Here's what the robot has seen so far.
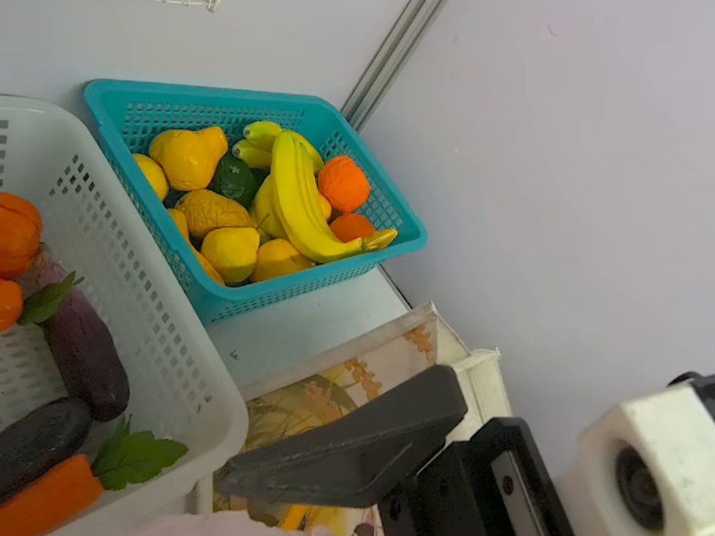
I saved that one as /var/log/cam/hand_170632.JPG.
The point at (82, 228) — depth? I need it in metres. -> 0.535
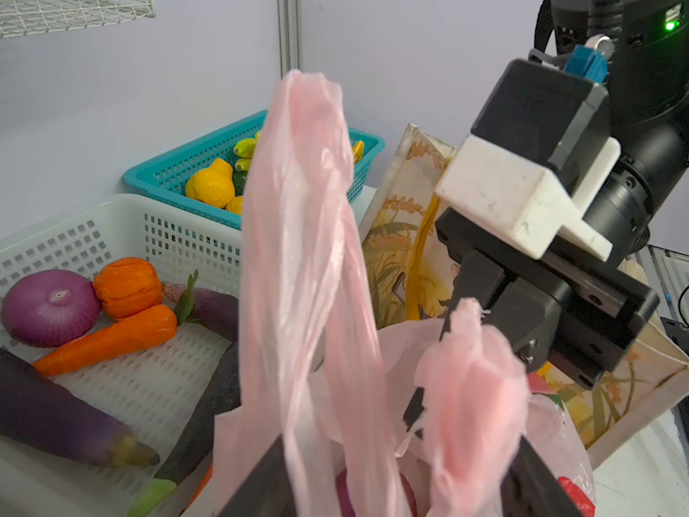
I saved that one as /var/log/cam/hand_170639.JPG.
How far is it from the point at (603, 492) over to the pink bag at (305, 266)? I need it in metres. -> 0.419
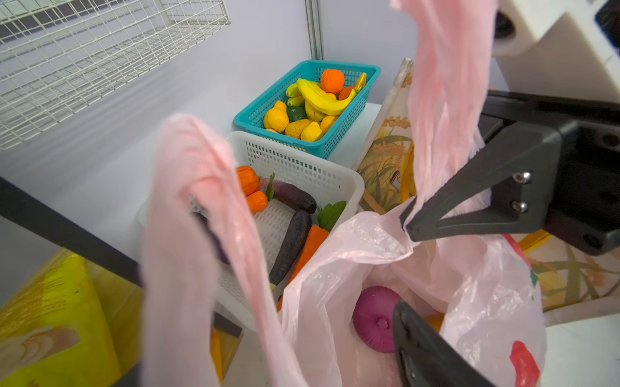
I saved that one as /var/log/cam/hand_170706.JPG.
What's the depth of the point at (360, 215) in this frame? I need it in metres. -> 0.158
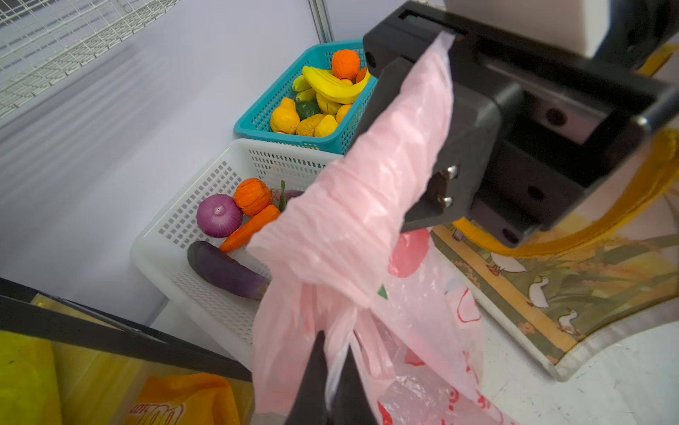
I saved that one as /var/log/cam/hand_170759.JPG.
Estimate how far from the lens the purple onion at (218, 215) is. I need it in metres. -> 0.409
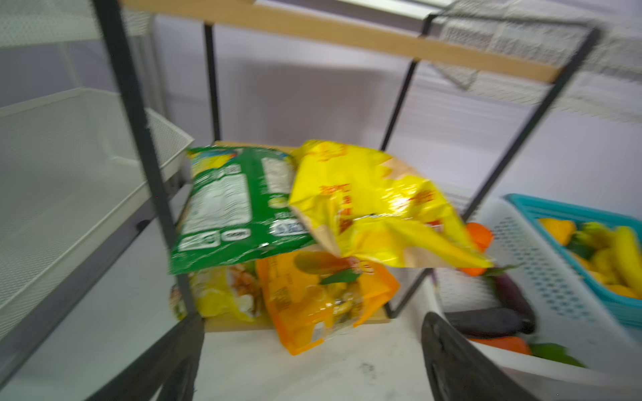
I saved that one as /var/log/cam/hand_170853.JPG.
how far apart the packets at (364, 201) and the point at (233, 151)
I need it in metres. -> 0.163
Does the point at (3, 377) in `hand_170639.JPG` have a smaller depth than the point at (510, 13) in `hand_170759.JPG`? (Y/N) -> N
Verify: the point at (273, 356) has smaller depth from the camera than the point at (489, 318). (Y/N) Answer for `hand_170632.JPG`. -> Y
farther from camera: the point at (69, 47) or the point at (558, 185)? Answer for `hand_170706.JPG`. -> point at (69, 47)
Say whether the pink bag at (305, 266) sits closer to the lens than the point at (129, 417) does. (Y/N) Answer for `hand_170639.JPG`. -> Y
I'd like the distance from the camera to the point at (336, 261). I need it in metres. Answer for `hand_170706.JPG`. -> 0.153
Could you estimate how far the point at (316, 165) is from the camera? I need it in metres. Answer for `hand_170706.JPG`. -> 0.403
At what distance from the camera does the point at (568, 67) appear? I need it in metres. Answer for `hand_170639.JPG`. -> 0.109
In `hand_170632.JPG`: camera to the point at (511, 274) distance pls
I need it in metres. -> 0.755
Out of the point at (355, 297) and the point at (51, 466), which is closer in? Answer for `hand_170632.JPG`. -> point at (51, 466)
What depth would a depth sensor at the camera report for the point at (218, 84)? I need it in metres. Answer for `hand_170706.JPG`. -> 0.486
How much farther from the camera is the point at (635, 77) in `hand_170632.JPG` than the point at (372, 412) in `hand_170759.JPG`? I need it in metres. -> 0.543
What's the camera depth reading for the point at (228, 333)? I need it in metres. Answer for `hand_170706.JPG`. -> 0.325
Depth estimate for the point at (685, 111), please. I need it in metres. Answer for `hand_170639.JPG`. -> 0.167
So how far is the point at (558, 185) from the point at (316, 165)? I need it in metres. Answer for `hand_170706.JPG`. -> 0.309
